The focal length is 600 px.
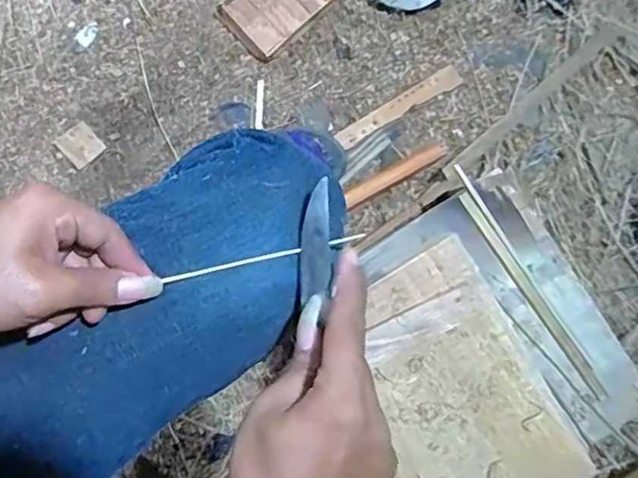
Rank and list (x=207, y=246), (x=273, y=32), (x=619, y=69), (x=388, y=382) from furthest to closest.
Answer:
(x=619, y=69) → (x=273, y=32) → (x=388, y=382) → (x=207, y=246)

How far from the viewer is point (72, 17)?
0.88 metres

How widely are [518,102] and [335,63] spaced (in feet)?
0.93

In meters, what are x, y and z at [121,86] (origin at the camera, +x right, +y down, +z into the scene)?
(-0.300, -0.231, 0.852)

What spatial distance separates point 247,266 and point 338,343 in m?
0.07

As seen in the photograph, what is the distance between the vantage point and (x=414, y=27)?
972mm

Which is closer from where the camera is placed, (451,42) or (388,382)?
(388,382)

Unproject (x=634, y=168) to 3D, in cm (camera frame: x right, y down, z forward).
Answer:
(48.2, -11.5, 100.8)

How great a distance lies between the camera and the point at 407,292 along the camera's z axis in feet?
2.13

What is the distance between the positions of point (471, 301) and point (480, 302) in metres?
0.01

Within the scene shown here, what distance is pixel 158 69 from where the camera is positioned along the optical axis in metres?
0.88

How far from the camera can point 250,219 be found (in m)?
0.37

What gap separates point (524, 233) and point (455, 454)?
257 millimetres

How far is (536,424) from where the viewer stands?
2.223ft

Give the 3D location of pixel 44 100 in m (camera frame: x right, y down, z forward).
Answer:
(-0.416, -0.209, 0.838)

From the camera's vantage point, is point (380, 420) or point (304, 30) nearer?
point (380, 420)

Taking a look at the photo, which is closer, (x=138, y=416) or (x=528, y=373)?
(x=138, y=416)

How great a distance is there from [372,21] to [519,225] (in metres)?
0.43

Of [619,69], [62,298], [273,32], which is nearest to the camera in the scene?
[62,298]

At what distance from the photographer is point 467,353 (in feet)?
2.18

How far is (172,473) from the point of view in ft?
2.56

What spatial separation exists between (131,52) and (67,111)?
0.14 meters

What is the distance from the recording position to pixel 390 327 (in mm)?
643
